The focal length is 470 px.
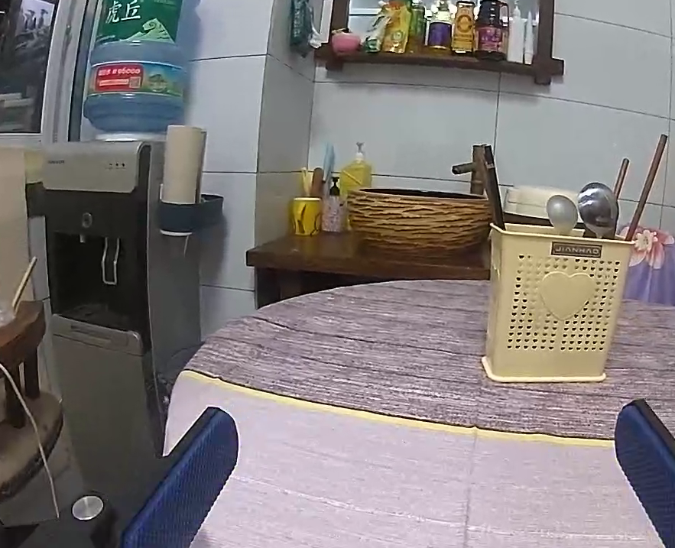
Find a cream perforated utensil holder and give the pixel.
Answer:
[552, 312]

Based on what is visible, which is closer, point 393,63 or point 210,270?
point 210,270

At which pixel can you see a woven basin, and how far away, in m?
(417,215), 1.045 m

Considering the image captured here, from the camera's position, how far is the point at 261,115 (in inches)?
44.14

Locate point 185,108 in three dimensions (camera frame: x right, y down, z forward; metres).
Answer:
(-0.421, -0.433, 1.160)

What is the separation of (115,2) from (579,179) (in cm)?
142.3

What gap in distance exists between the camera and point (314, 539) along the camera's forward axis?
24.7 centimetres

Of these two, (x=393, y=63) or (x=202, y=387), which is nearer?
(x=202, y=387)

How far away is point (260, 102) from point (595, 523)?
1112mm

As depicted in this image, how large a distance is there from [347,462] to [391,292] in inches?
18.17

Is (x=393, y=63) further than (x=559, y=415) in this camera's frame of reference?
Yes

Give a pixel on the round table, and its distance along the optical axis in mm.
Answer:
(394,494), 288 mm

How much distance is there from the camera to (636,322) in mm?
608

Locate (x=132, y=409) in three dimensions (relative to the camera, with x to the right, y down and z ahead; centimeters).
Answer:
(-51.3, 32.2, 104.0)

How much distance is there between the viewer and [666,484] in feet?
0.226

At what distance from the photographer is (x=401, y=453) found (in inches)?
13.23

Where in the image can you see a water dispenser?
(113,250)

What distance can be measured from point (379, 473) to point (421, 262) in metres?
0.763

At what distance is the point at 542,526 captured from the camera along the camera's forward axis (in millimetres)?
242

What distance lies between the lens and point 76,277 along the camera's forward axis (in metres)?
1.031

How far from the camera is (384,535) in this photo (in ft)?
0.817
